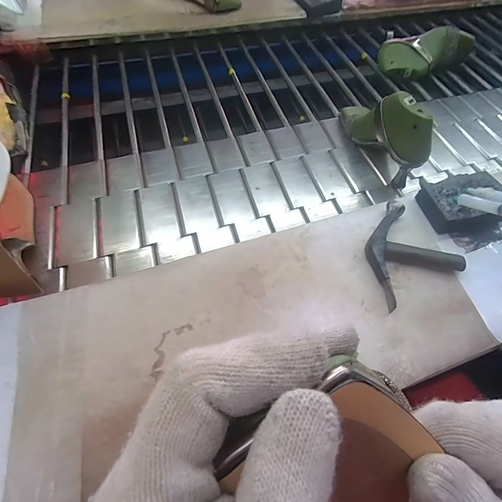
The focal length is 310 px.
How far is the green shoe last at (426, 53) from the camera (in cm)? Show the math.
Edges: (377, 62), (475, 42)
Actual span: about 26.5 cm
Apparent span = sqrt((475 - 377)^2 + (62 - 42)^2) = 100 px
Distance from the camera = focal length * actual span / apparent span = 310 * 26.5 / 100 = 82.2 cm
